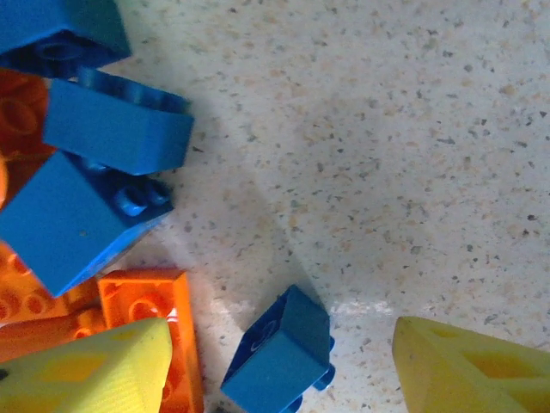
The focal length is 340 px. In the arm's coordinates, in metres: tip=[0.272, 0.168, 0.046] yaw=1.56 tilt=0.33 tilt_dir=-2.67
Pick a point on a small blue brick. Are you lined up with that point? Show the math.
Small blue brick: pixel (277, 348)
Where the gripper would land: (286, 316)
Offset right in the image ≈ -0.002 m
Offset up in the image ≈ -0.008 m
Image right, in the arm's axes = (cos(yaw), sin(yaw)) = (cos(1.56), sin(1.56)) = (0.011, 1.000)
Image up, in the arm's axes = (-sin(yaw), cos(yaw)) = (-1.000, 0.011)
Move = offset right · image right + offset up · image up = -0.002 · (0.011, 1.000) + (-0.008) · (-1.000, 0.011) = (0.008, -0.002) m
Goal = tip + move = (0.272, 0.168) + (0.008, -0.002) = (0.280, 0.166) m
Length of the move = √(0.008² + (-0.002)²) = 0.008 m
Lined up (within 0.02 m)? 0.008 < 0.02, so yes
